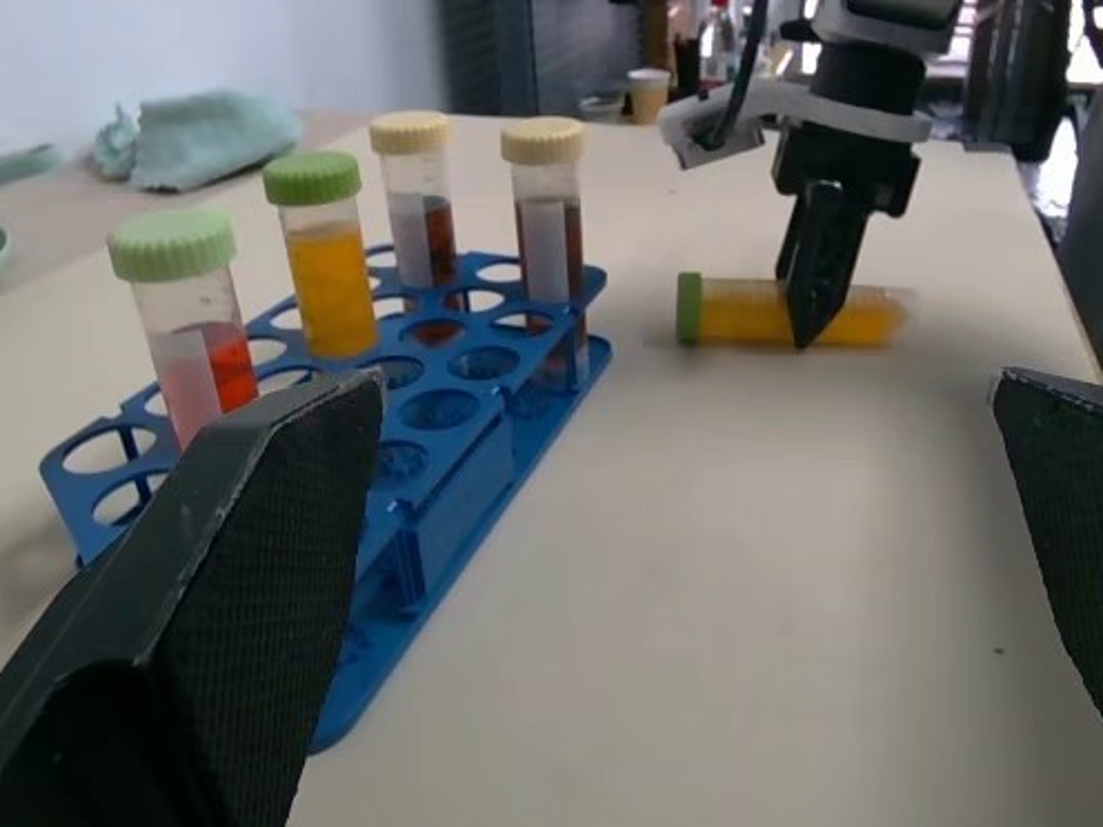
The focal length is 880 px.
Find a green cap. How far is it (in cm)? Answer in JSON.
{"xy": [159, 247], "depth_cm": 25.1}
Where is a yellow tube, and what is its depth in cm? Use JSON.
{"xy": [719, 310], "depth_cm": 42.3}
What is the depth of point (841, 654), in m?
0.259
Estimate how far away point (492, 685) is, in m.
0.252
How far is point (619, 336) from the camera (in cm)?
44.5
